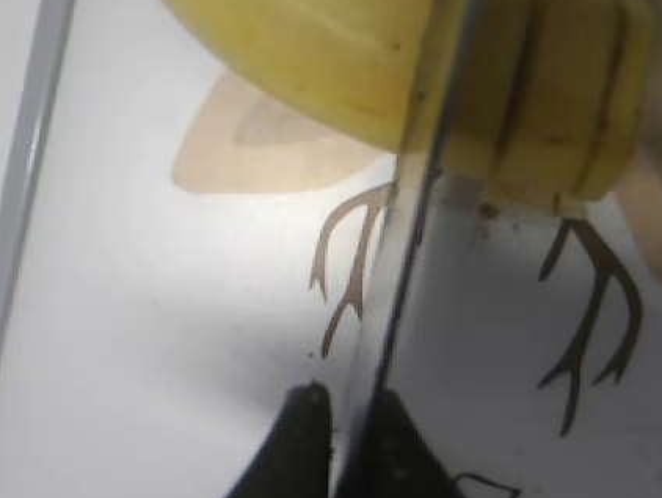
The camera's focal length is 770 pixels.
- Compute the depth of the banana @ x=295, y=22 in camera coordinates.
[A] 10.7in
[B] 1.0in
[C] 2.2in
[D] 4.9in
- D
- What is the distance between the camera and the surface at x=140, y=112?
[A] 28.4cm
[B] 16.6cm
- B
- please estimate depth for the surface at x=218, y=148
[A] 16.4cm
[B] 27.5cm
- A
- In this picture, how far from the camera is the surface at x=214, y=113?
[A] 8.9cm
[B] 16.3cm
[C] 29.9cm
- B
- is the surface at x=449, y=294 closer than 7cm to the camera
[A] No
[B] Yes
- A
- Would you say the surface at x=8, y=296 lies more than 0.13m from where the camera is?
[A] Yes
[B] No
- A
